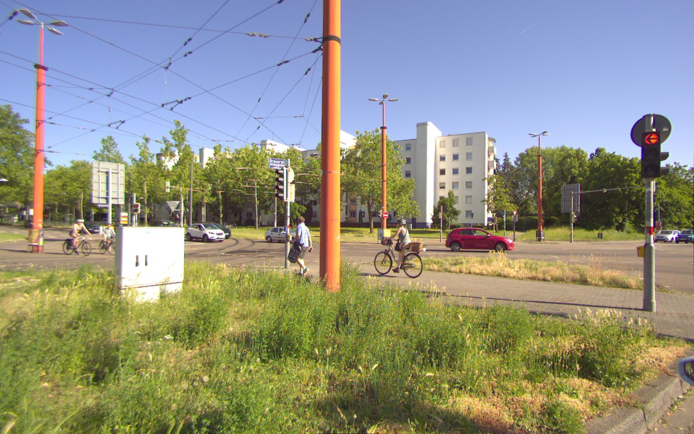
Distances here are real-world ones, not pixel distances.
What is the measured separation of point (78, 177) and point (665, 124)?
77.3 metres

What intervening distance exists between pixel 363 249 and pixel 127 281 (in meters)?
16.0

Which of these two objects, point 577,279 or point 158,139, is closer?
point 577,279

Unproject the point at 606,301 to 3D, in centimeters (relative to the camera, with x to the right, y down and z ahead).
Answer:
(513, 157, 712)

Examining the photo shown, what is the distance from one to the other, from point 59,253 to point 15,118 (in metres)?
56.2

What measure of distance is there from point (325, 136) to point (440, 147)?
69591mm

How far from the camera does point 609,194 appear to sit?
59389 millimetres

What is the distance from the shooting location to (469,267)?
11.7m

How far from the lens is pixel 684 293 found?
8.10 meters

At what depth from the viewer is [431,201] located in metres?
73.3

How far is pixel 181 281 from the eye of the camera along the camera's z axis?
8780mm

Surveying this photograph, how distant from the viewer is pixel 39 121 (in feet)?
65.9

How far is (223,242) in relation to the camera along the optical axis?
2891 centimetres

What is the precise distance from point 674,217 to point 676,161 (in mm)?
10480

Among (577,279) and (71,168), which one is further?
(71,168)

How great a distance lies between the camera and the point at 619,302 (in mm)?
6911

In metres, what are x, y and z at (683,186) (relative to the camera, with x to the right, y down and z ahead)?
(62.83, -6.06, 67.01)

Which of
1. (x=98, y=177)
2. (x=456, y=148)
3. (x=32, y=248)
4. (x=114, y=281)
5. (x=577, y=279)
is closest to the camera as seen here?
(x=114, y=281)

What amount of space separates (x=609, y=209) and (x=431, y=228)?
27801 millimetres

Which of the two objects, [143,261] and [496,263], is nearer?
[143,261]

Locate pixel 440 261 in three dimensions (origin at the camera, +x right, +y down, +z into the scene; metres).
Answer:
(3.35, 1.47, 13.10)

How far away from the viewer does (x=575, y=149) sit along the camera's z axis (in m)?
75.5

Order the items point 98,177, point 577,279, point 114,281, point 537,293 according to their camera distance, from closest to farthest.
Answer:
point 114,281
point 537,293
point 577,279
point 98,177
